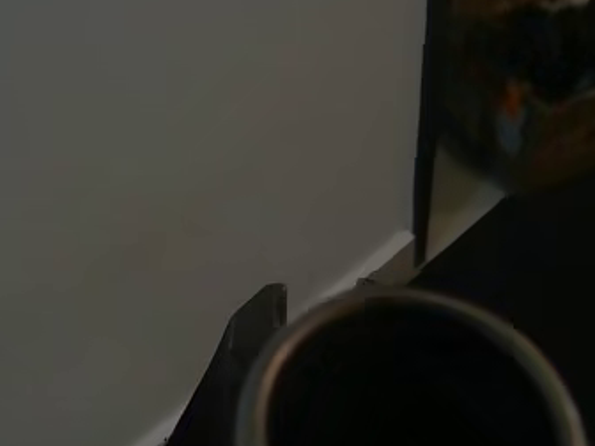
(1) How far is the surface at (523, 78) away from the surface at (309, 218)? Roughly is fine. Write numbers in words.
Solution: three hundred sixty-nine millimetres
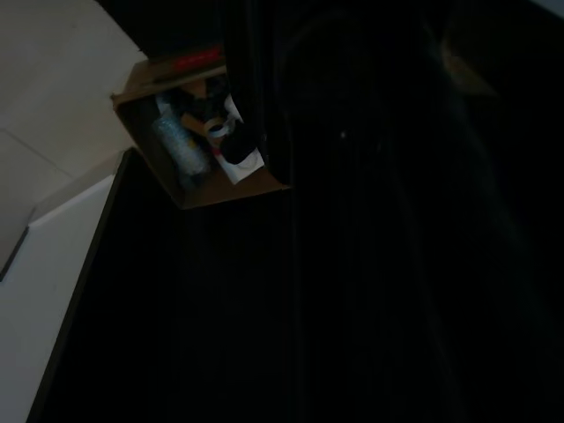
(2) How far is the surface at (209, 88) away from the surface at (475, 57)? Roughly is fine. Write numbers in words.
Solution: five hundred forty-five millimetres
